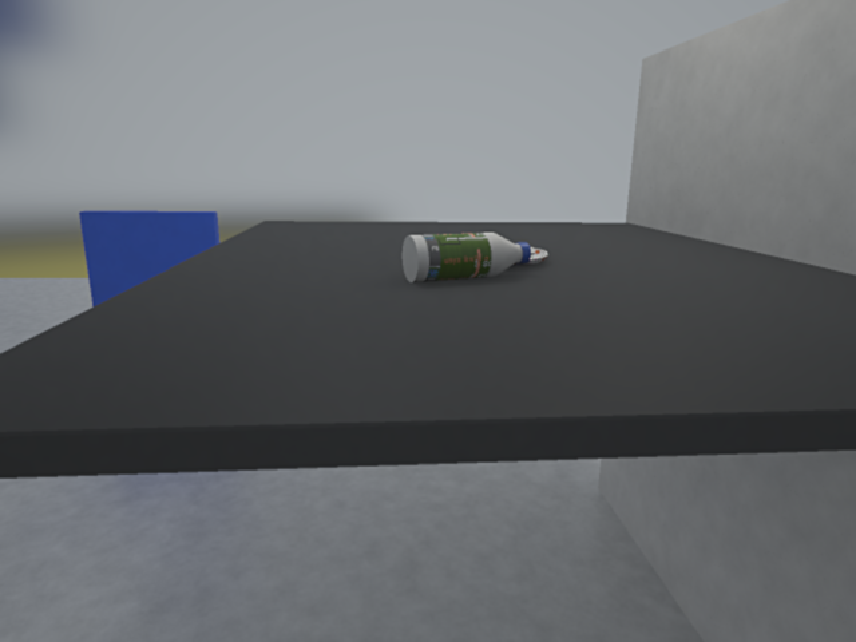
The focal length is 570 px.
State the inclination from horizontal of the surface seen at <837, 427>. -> 90°
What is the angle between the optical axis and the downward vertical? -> 75°
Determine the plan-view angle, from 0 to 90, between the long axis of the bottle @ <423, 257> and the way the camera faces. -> 68°
